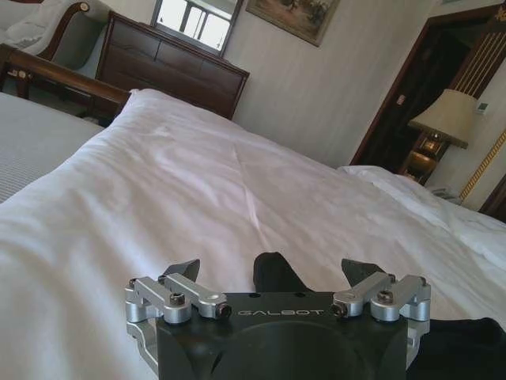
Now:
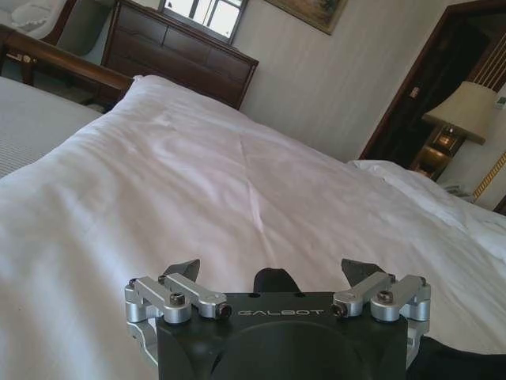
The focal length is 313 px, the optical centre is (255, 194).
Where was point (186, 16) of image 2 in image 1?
[177, 30]
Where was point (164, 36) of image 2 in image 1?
[157, 50]
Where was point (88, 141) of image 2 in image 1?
[98, 151]
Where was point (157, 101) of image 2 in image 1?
[156, 114]
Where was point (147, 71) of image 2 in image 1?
[141, 84]
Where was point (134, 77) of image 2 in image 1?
[131, 91]
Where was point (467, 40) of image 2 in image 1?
[448, 50]
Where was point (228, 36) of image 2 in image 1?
[219, 48]
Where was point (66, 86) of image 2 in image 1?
[60, 100]
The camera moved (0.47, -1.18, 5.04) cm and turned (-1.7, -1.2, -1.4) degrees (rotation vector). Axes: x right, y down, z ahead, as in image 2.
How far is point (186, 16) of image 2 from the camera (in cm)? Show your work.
In image 1: (177, 30)
Lens distortion: small
Corrected for the turn = (177, 30) rotated by (1.7, 1.2, 1.4) degrees = (187, 17)
Shift in x = 187 − 186 = 1 px, too small to triangulate
Estimated depth ≈ 274.1 cm
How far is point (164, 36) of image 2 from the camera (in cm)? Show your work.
In image 1: (157, 50)
Lens distortion: small
Corrected for the turn = (157, 50) rotated by (1.7, 1.2, 1.4) degrees = (166, 37)
Shift in x = 166 − 164 = 2 px, too small to triangulate
Estimated depth ≈ 239.9 cm
